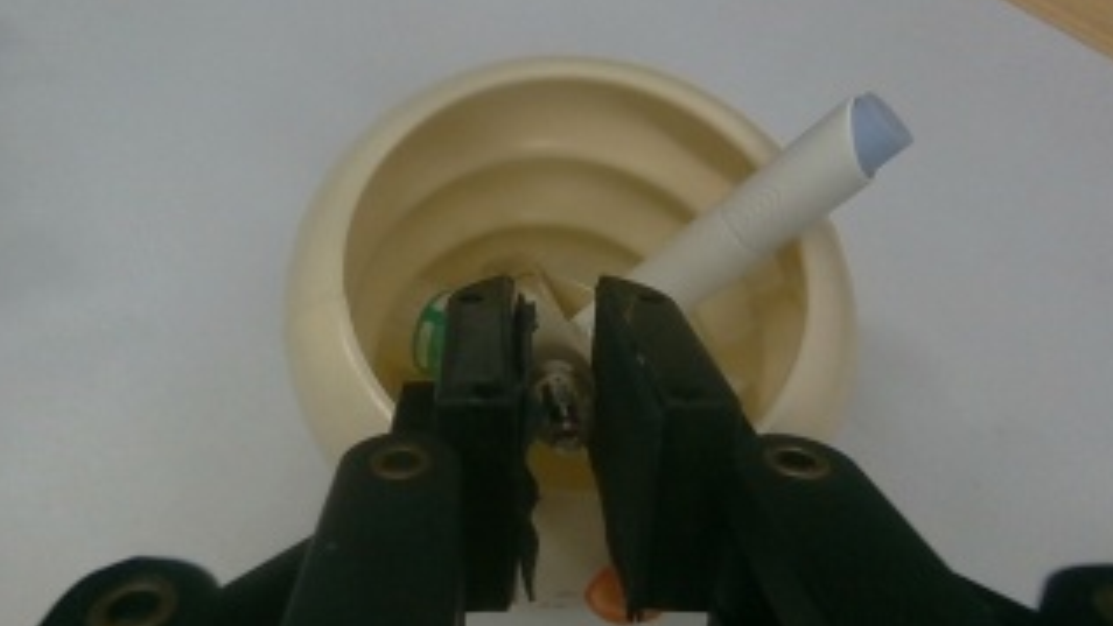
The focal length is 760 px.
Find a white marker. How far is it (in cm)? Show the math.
Pixel: (827, 166)
Edges: (749, 179), (791, 235)
Span in the image = sqrt((791 - 749)^2 + (235 - 179)^2) = 70 px
Physical span: about 1.1 cm
Depth = focal length * physical span / span in the image = 760 * 1.1 / 70 = 11.9 cm
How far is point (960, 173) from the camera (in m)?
0.251
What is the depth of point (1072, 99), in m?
0.262
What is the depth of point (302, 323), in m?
0.129
